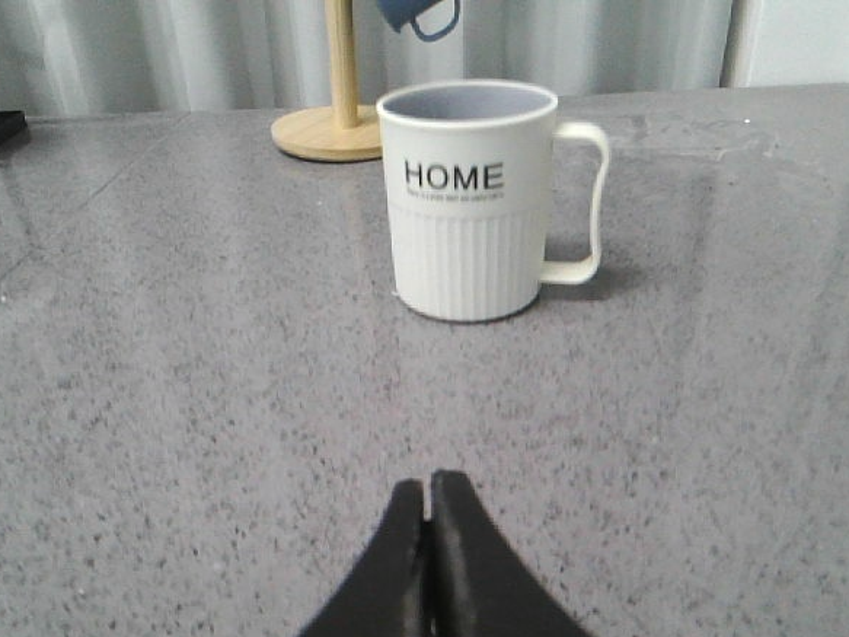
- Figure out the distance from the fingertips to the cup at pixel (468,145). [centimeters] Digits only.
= 21.8
